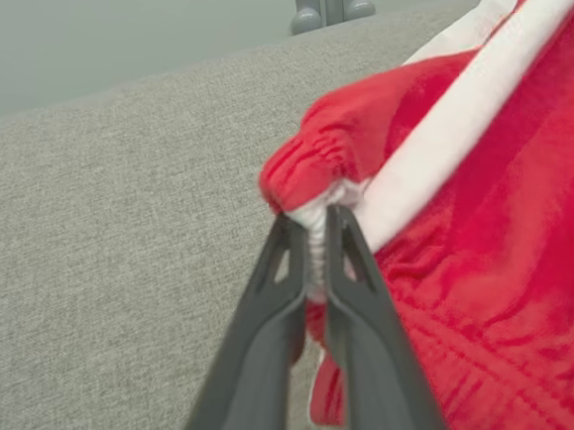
Query: Is pixel <151, 200> in front of pixel <463, 105>, as seen from the camera?
Result: Nope
Query: Which is the more distant of pixel <5, 260> and pixel <481, 77>?
Result: Pixel <5, 260>
Query: please estimate depth for pixel <200, 136>
Use cm. Roughly is fine.
Result: 23 centimetres
Query: the depth at pixel <54, 18>, in cm? Roughly is fine.
Result: 52 centimetres
Query: Q: distance between pixel <199, 0> and pixel <5, 260>, in cm? Roughly is fine.
Result: 45 centimetres
Query: How far from the camera would you say pixel <199, 0> is, in cm? Roughly is fine.
Result: 55 centimetres
Query: How far would I have to move to get from pixel <151, 200> to pixel <54, 18> in a straight line, in cm? Roughly is fine.
Result: 43 centimetres
